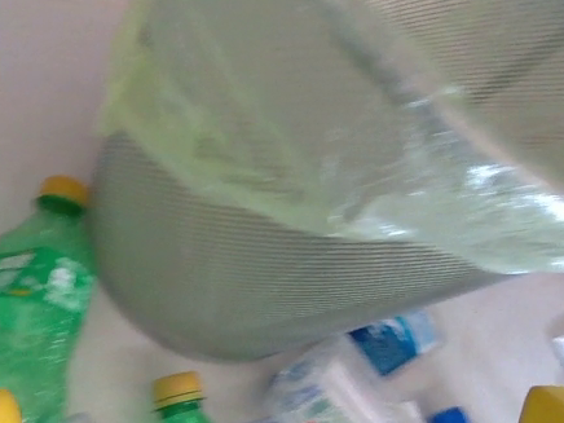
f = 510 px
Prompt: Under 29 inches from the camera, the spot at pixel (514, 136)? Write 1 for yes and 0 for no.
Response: 1

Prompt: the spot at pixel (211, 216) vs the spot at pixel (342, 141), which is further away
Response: The spot at pixel (211, 216)

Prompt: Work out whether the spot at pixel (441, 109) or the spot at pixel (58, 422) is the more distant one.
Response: The spot at pixel (58, 422)

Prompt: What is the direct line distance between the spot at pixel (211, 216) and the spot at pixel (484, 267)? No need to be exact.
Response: 5 inches

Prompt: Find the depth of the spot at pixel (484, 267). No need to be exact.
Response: 7 inches

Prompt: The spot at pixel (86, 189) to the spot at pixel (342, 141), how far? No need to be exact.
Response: 10 inches

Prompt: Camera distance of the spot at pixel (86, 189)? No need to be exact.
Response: 13 inches

